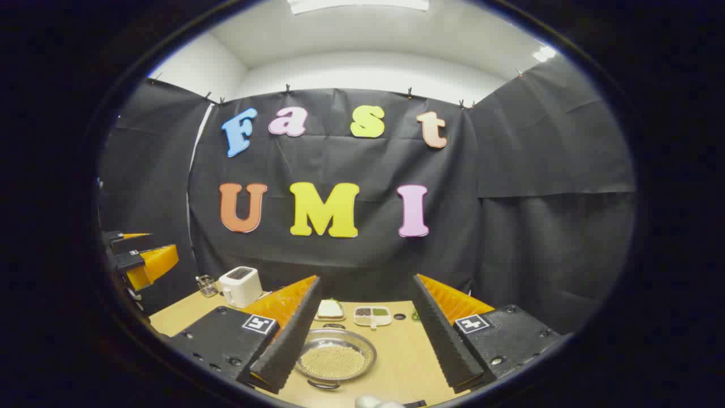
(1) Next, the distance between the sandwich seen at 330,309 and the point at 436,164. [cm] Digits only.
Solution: 101.4
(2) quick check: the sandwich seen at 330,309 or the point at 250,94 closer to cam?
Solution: sandwich seen at 330,309
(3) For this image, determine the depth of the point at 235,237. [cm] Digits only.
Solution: 82.4
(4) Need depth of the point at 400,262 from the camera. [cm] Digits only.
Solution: 94.6
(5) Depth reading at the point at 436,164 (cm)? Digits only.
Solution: 96.9
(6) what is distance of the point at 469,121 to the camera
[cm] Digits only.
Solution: 98.6
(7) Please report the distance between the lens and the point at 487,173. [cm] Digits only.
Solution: 89.5
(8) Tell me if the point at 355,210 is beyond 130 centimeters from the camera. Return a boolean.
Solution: False
